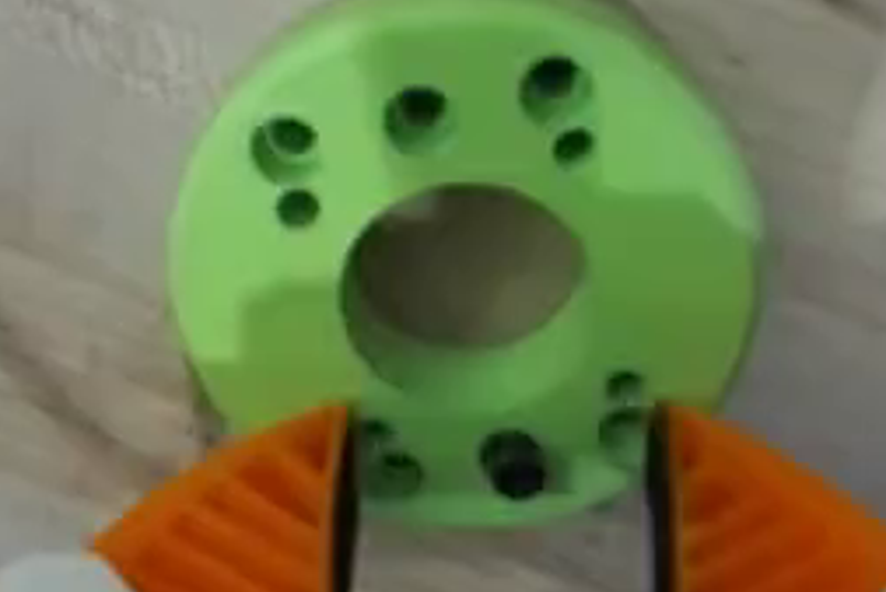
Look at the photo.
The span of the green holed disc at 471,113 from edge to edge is 86 millimetres.
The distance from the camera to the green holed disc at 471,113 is 175 millimetres.
